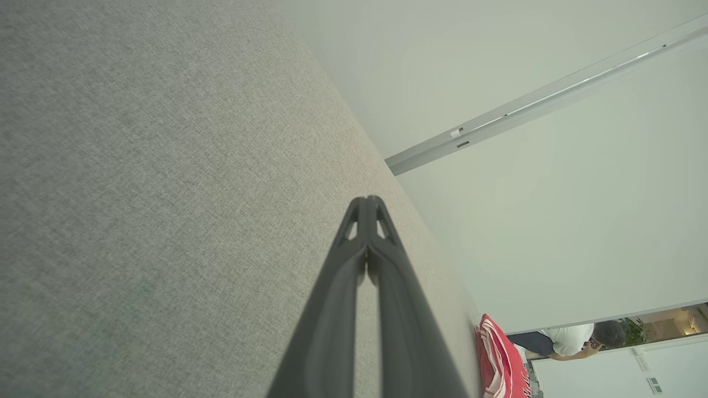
Judging from the image, how far is the garment at column 500, row 362 from the point at column 517, row 169?
52.5 centimeters
What's the depth to the garment at column 500, row 362?
49.2 centimeters, roughly.
For this image, determine the depth of the point at column 406, row 76.
Approximately 68.4 centimeters.
Give the depth of the point at column 215, row 147 relative to the camera.
Around 19.6 centimeters.
What is the range offset of the point at column 564, row 197 behind the point at column 149, row 85?
Roughly 63.4 centimeters.
I want to know how far the point at column 567, row 172 is from the camera.
It's about 75.7 centimeters away.
Could you check which is nearer to the camera, the point at column 385, row 183 or the point at column 517, row 169?
The point at column 385, row 183 is closest.
